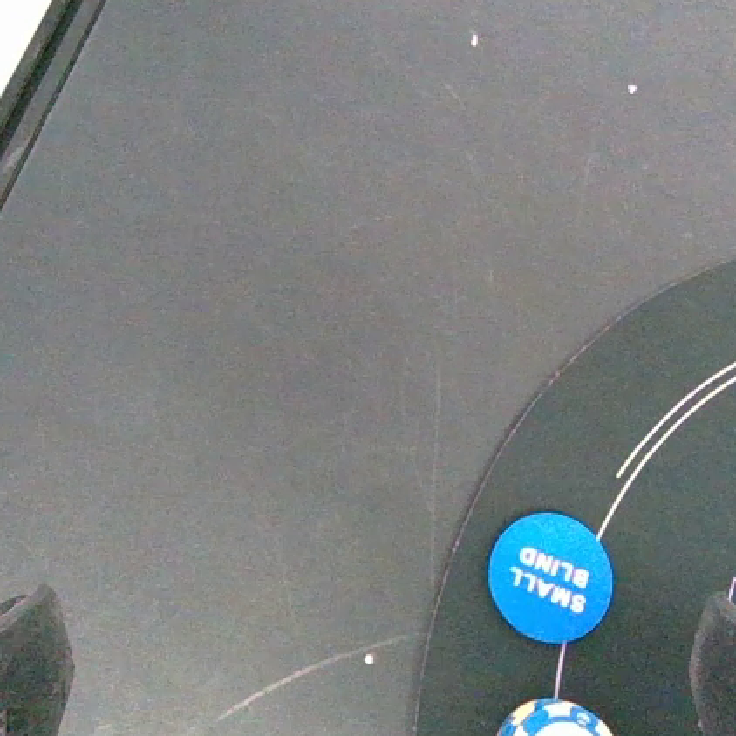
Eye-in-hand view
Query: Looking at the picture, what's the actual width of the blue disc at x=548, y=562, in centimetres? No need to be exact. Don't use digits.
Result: Five centimetres.
